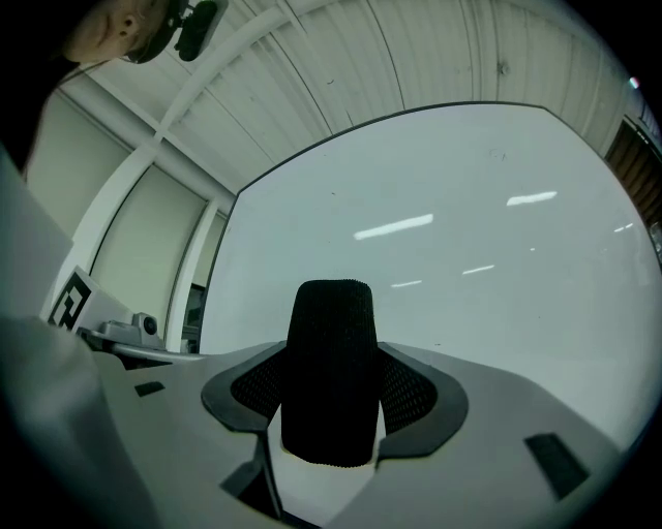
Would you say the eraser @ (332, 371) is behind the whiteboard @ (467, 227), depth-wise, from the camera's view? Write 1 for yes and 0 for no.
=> 0
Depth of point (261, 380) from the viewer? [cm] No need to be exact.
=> 7 centimetres
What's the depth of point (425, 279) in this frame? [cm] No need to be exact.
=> 17 centimetres
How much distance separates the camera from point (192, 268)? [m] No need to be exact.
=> 1.25 metres
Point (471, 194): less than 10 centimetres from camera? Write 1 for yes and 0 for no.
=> 0
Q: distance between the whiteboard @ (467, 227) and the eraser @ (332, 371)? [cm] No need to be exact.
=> 23 centimetres
